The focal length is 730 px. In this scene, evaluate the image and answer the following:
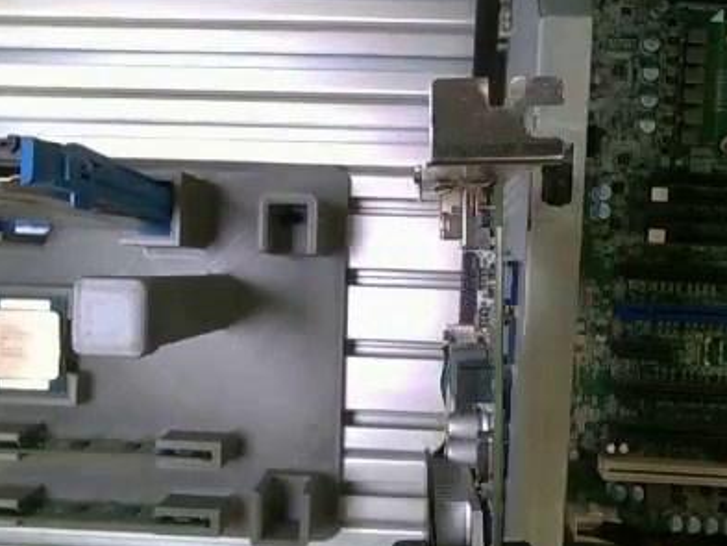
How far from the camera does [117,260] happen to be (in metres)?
0.414

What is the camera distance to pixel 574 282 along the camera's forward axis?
0.225 meters

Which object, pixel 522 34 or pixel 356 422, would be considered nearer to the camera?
pixel 522 34

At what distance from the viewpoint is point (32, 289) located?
1.343 ft

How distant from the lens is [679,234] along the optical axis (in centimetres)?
36.6

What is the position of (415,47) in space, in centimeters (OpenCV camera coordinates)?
(2.9, -12.4, 40.1)

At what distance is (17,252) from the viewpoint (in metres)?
0.419

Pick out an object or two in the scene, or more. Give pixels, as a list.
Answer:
- gpu [463,389]
- silver metal bracket [492,137]

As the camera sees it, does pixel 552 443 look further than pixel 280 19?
No

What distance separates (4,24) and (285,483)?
306 mm

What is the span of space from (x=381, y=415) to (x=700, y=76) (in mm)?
245

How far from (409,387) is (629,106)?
0.190 metres

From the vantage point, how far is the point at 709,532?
1.183ft

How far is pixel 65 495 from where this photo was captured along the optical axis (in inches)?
16.37

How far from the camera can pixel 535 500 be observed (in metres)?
0.227

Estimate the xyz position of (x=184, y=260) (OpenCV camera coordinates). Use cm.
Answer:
(-9.9, -0.7, 41.1)

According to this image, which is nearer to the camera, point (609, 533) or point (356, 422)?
point (609, 533)

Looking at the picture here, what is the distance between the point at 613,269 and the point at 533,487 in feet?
0.582
